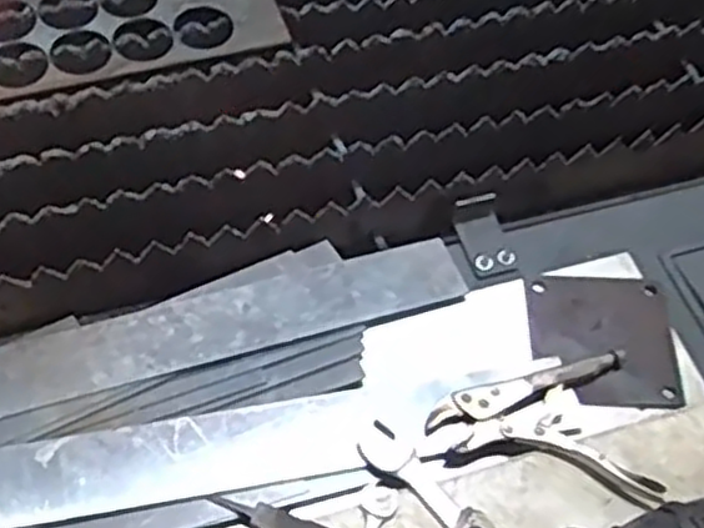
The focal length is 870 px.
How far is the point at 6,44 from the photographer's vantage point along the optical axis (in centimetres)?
108.8

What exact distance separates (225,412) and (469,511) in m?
0.245

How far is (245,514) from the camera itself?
76.9 centimetres

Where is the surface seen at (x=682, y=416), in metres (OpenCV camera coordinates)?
(0.319, 0.149, 0.856)

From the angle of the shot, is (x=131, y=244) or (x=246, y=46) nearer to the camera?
(x=131, y=244)

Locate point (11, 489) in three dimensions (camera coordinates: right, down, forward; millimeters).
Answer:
(-313, 208, 770)

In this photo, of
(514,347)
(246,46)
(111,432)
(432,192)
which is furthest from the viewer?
(246,46)

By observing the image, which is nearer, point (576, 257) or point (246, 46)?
point (576, 257)

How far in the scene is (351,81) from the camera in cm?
111.3

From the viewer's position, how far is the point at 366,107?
1088 millimetres

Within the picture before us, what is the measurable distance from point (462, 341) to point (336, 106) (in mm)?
354

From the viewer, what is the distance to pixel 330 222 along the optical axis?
1.019 meters

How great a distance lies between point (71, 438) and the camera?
31.05 inches

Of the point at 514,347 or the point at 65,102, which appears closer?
the point at 514,347

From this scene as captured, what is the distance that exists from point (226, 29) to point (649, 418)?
699mm

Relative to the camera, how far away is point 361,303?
0.915 meters

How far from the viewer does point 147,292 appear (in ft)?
3.154

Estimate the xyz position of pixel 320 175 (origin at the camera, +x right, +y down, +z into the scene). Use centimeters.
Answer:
(-4.0, -10.4, 104.8)

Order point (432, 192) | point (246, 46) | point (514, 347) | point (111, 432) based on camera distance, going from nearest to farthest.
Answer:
point (111, 432)
point (514, 347)
point (432, 192)
point (246, 46)

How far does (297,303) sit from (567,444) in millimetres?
301

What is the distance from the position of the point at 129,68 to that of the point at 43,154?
0.155 metres

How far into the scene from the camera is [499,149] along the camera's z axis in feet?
3.551

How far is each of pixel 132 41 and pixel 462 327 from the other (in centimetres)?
55.5
